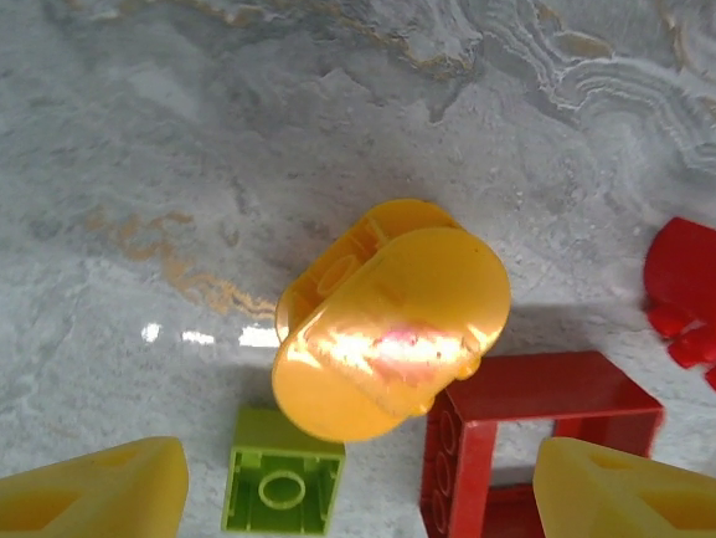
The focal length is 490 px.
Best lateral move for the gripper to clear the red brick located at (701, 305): left.
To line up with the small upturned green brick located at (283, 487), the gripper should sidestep left.
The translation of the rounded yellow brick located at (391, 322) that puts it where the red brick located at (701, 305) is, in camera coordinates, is 9 cm to the right, 0 cm up and 2 cm forward.
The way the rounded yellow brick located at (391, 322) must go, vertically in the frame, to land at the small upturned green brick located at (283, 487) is down.
